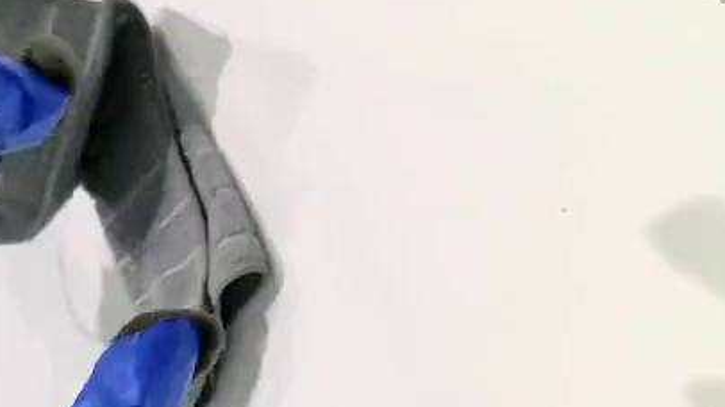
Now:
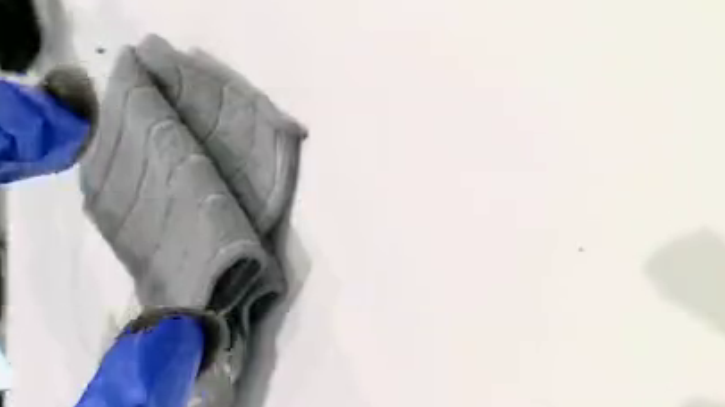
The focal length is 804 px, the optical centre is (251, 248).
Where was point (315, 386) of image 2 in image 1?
[308, 361]
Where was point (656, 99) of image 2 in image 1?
[636, 65]
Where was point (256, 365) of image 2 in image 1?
[247, 344]
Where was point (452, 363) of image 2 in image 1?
[446, 328]
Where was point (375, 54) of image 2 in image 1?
[361, 35]
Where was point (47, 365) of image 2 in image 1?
[26, 361]
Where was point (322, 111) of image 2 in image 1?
[308, 93]
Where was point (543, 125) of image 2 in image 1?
[529, 96]
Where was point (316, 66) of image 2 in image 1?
[302, 49]
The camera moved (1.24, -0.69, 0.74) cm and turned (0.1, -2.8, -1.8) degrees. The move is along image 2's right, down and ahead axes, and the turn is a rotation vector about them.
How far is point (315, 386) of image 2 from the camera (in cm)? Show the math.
In image 1: (308, 361)
Lens distortion: small
Corrected for the turn = (308, 361) rotated by (-0.1, 2.8, 1.8) degrees = (344, 365)
Disparity in x = 344 - 315 = 29 px
Pixels from centre = 344 - 251 = 93 px
Depth = (focal length * move right - pixels from centre * move ahead) / disparity = (804 * 1.24 - 93 * 0.74) / 29 = (996.96 - 68.82) / 29 = 928.14 / 29 = 32.0 cm
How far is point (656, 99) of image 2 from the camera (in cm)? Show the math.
In image 1: (636, 65)
Lens distortion: small
Corrected for the turn = (636, 65) rotated by (-0.1, 2.8, 1.8) degrees = (691, 75)
Disparity in x = 691 - 656 = 35 px
Pixels from centre = 691 - 251 = 440 px
Depth = (focal length * move right - pixels from centre * move ahead) / disparity = (804 * 1.24 - 440 * 0.74) / 35 = (996.96 - 325.6) / 35 = 671.36 / 35 = 19.2 cm
